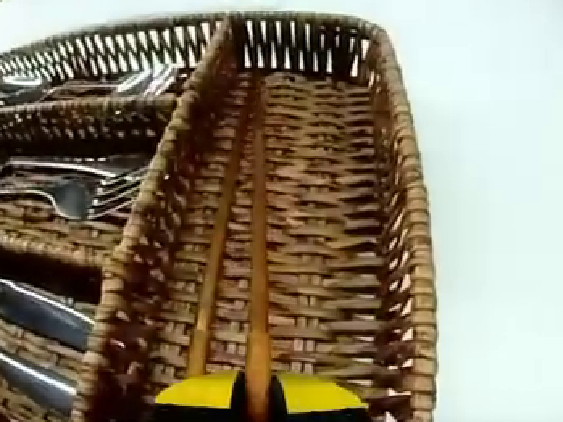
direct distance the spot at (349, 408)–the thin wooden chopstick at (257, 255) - 0.079 metres.
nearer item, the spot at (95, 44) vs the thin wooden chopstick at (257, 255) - The thin wooden chopstick at (257, 255).
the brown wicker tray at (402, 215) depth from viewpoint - 0.116 metres.
